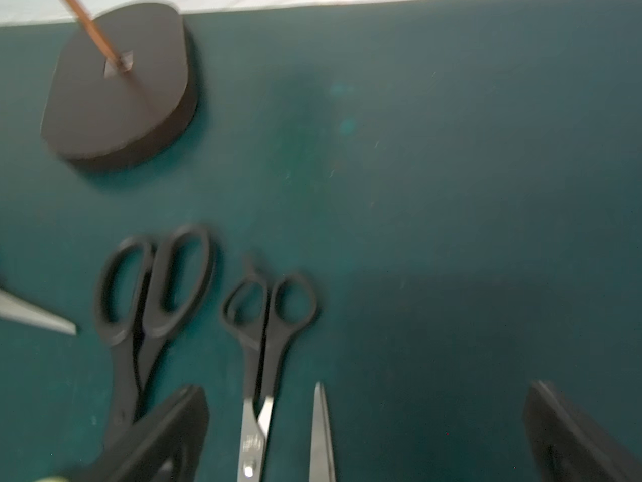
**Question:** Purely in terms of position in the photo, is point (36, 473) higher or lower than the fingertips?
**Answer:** In the photo, point (36, 473) appears lower than the fingertips.

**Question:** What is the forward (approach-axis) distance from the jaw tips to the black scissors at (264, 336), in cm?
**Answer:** About 7.6 centimeters, forward only.

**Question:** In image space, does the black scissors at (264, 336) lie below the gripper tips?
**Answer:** No.

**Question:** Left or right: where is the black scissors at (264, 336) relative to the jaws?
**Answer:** Going by the photo, left.

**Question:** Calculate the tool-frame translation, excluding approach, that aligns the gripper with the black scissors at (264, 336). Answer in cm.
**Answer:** Move 4.7 centimeters left and 4.8 centimeters down.

